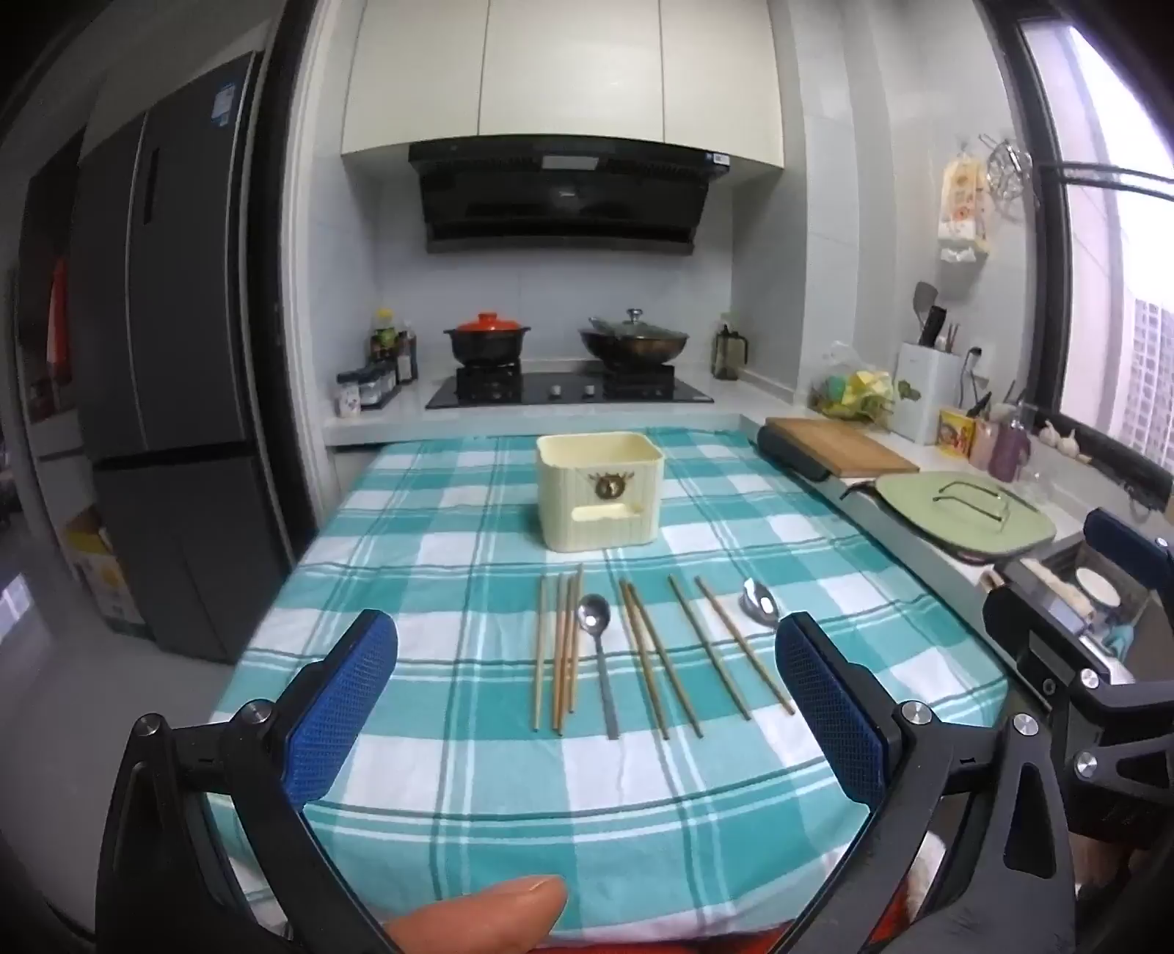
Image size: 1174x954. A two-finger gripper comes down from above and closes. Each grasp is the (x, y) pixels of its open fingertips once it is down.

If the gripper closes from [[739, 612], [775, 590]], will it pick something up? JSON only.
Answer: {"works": true}

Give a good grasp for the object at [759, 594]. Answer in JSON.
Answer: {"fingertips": [[737, 610], [774, 590]]}

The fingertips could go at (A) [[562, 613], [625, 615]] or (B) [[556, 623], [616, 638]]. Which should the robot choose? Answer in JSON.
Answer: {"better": "A", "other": "misses"}

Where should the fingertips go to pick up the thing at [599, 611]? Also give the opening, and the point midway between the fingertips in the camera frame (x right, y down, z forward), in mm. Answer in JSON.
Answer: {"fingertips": [[557, 616], [627, 612]], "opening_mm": 77, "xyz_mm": [10, 139, 476]}

